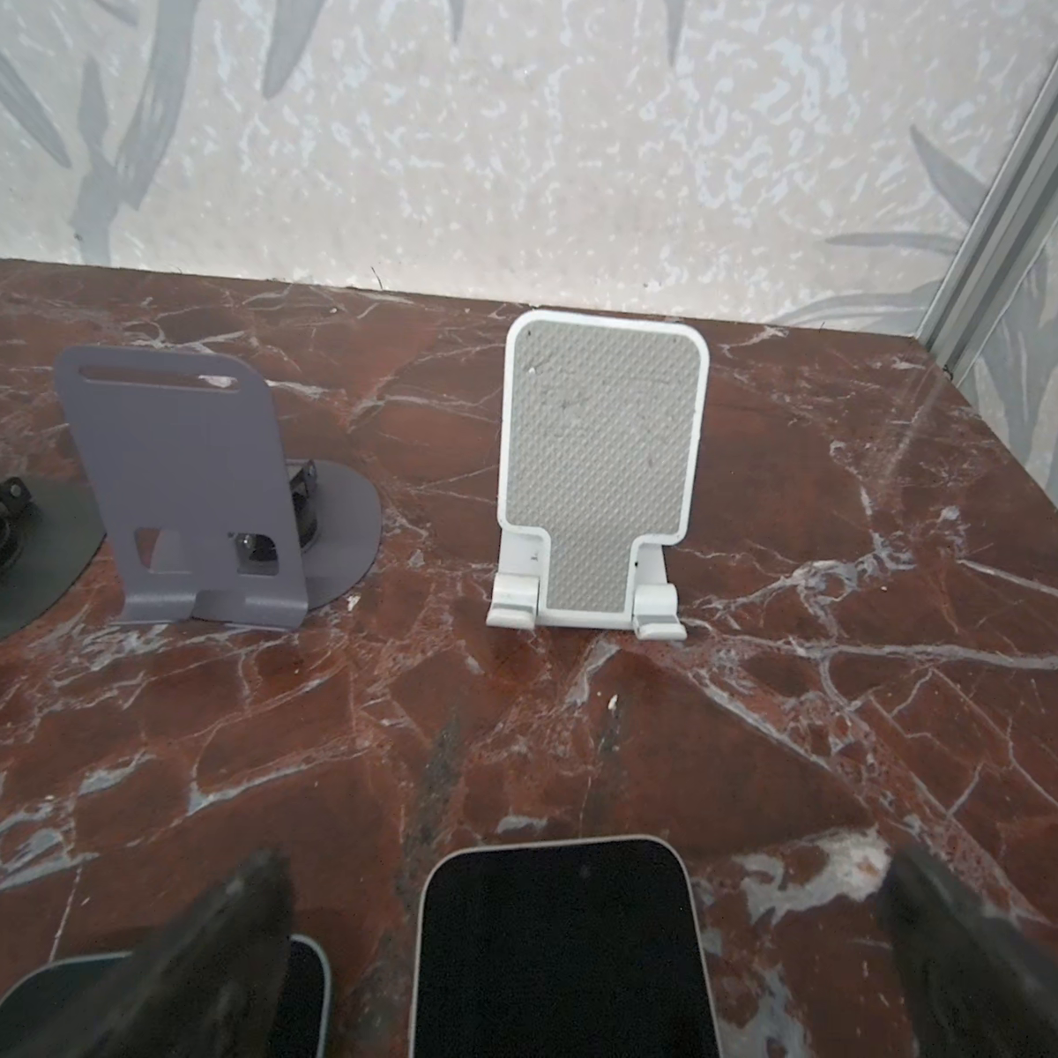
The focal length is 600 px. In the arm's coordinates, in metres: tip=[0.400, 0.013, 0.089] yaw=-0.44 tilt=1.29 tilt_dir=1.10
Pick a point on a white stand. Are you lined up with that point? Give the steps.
White stand: at (602, 458)
Where the gripper would land if it went straight down: (544, 993)
Offset right in the image ~ 0.012 m
Offset up in the image ~ 0.126 m
Image right, in the arm's axes = (cos(yaw), sin(yaw)) = (cos(-0.44), sin(-0.44)) = (0.905, -0.426)
Image up, in the arm's axes = (-sin(yaw), cos(yaw)) = (0.426, 0.905)
Move = offset right * image right + offset up * image up = 0.012 * (0.905, -0.426) + 0.126 * (0.426, 0.905) = (0.065, 0.109) m
New position = tip + move = (0.400, 0.013) + (0.065, 0.109) = (0.465, 0.122) m
Distance to move = sqrt(0.065**2 + 0.109**2) = 0.127 m
Lined up (within 0.02 m)? 0.127 >= 0.02, so no
